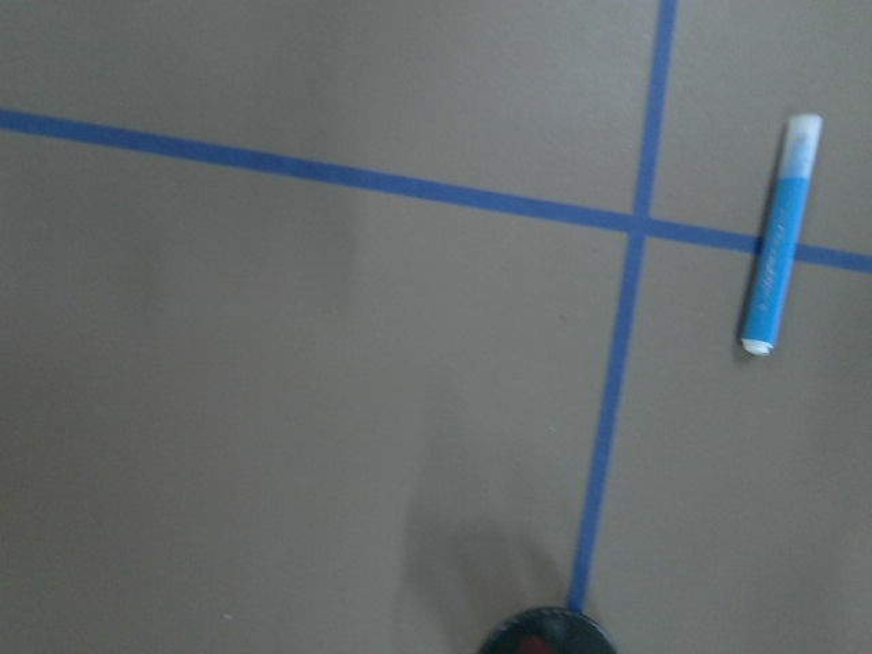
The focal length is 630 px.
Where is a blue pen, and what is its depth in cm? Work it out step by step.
Position in the image: (804, 128)
Edge pixels: (755, 355), (808, 115)
Apparent span = sqrt((808 - 755)^2 + (355 - 115)^2) = 246 px
Real span: about 13.4 cm
Depth = focal length * real span / apparent span = 630 * 13.4 / 246 = 34.3 cm
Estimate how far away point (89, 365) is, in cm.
31.5
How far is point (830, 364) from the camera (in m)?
0.356
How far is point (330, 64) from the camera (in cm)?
32.7
